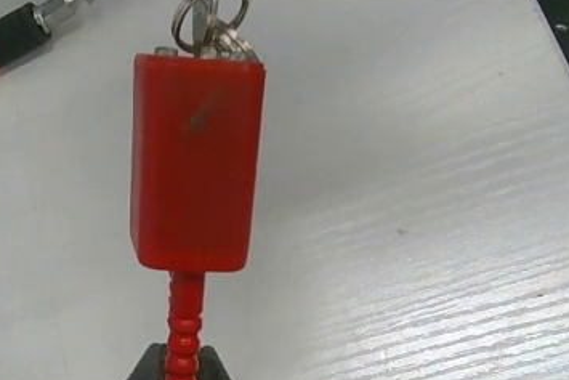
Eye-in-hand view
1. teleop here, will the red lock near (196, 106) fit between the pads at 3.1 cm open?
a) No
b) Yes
b) Yes
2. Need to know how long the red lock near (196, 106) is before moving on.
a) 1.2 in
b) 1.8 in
a) 1.2 in
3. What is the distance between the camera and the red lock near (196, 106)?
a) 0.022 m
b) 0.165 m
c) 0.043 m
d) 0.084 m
d) 0.084 m
